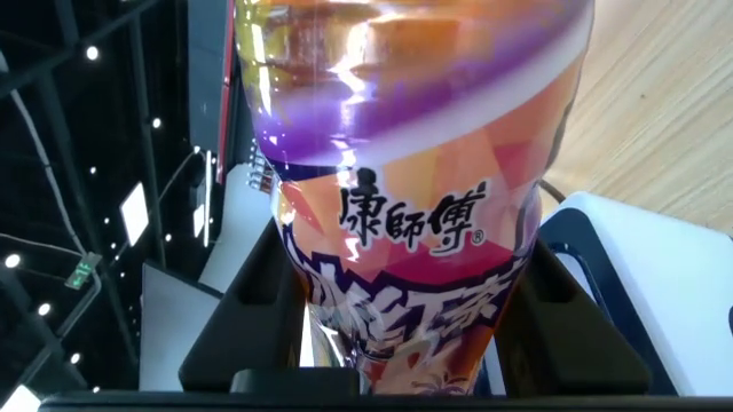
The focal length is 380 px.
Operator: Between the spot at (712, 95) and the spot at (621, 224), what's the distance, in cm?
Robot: 10.6 centimeters
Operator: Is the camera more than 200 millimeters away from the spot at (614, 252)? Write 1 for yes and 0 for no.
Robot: 0
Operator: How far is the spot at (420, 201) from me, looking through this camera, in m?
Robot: 0.062 meters
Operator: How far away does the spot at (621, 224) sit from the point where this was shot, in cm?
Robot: 12.5 centimeters
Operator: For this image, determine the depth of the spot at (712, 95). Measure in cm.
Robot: 17.4 centimeters
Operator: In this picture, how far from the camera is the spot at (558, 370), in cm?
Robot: 6.5 centimeters
